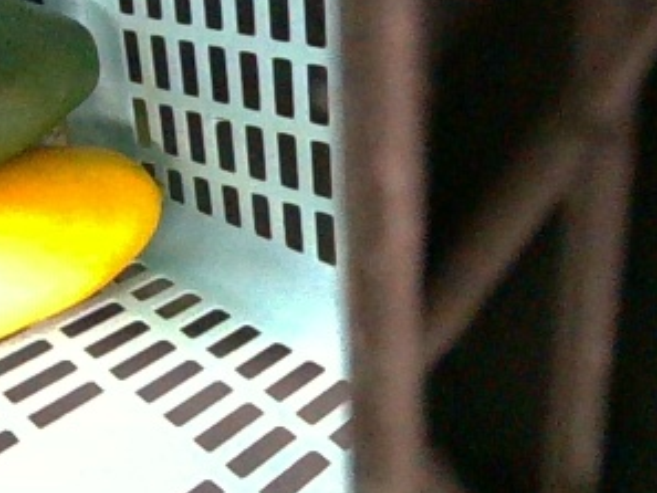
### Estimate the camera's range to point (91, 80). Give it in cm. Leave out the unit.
29.0

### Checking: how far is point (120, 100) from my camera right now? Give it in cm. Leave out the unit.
31.5

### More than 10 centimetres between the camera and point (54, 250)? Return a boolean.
True

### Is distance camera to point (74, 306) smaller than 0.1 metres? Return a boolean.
False

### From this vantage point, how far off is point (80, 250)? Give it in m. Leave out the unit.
0.271

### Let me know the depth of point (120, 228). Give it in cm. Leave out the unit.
28.1

